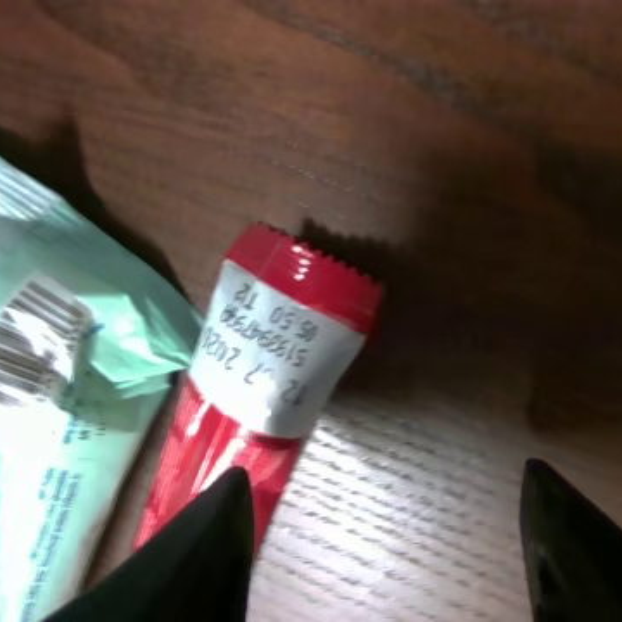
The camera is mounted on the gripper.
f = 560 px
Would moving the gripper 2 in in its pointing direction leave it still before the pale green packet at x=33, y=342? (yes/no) No.
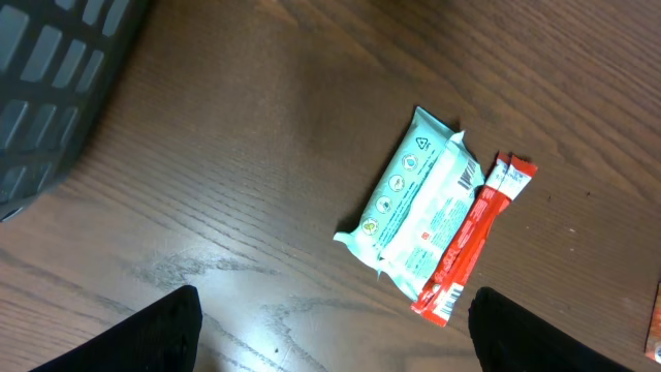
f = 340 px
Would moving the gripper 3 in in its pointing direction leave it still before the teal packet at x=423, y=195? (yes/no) Yes.
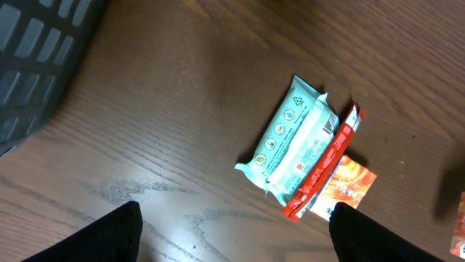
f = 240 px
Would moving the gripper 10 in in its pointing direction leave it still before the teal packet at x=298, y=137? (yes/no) No.
